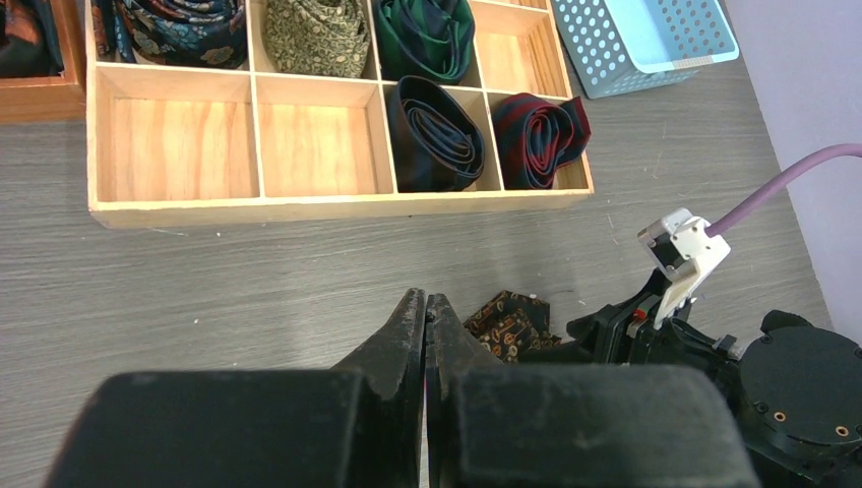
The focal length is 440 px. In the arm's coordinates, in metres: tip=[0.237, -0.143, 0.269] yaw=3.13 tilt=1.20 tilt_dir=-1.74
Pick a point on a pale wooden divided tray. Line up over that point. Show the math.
Pale wooden divided tray: at (213, 131)
Where the gripper would land: (317, 349)
Offset right in the image ≈ -0.102 m
Offset up in the image ≈ 0.180 m
Image right, in the arm's axes = (cos(yaw), sin(yaw)) = (cos(3.13), sin(3.13)) = (-1.000, 0.012)
Image up, in the arm's axes = (-sin(yaw), cos(yaw)) = (-0.012, -1.000)
Move = offset right · image right + offset up · image up = -0.102 · (-1.000, 0.012) + 0.180 · (-0.012, -1.000) = (0.100, -0.181) m
Target = tip + move = (0.237, -0.143) + (0.100, -0.181) = (0.337, -0.324) m
Distance to move = √(0.100² + (-0.181)²) = 0.207 m
Lined up to begin with (within 0.02 m)? 0.207 ≥ 0.02, so no
